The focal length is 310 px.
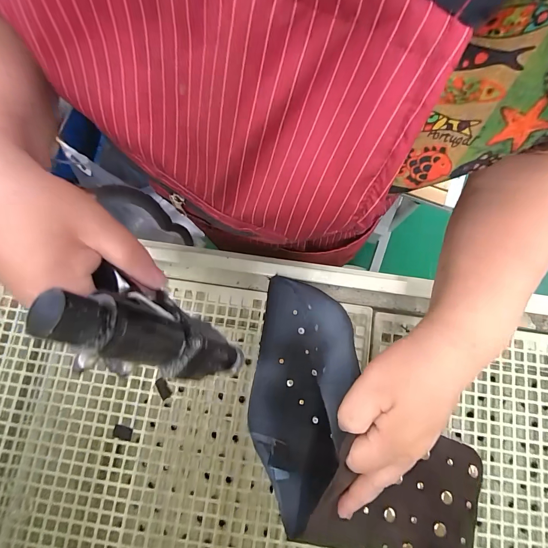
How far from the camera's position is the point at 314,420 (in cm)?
33.9

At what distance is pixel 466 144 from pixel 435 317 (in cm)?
11.9

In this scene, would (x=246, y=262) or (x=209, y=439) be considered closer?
(x=246, y=262)

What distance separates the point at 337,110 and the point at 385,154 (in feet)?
0.095

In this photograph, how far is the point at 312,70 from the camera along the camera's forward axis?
133 millimetres

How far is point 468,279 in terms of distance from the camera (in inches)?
8.49

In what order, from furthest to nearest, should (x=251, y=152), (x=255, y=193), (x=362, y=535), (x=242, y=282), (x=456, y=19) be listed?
1. (x=242, y=282)
2. (x=362, y=535)
3. (x=255, y=193)
4. (x=251, y=152)
5. (x=456, y=19)

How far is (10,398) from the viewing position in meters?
0.346

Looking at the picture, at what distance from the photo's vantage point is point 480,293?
0.209m

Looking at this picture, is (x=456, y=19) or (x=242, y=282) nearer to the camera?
(x=456, y=19)

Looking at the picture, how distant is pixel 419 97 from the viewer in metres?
0.123

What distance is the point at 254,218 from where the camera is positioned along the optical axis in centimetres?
20.5

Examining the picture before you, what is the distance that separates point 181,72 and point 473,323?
0.226 metres

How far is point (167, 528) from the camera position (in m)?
0.414

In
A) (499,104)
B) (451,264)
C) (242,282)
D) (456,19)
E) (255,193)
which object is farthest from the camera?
(242,282)

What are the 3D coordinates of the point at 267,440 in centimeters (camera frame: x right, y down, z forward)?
(-0.7, 17.7, 33.2)

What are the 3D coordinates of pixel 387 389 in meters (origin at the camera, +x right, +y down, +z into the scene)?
(0.074, 0.075, 0.203)

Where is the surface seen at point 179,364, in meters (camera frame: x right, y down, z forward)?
(-0.052, 0.050, 0.173)

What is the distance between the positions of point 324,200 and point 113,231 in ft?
0.415

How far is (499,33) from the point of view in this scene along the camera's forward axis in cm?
11.8

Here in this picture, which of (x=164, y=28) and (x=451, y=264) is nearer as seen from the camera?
(x=164, y=28)

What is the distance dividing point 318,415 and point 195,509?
9.12 inches

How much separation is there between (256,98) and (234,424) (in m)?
0.412
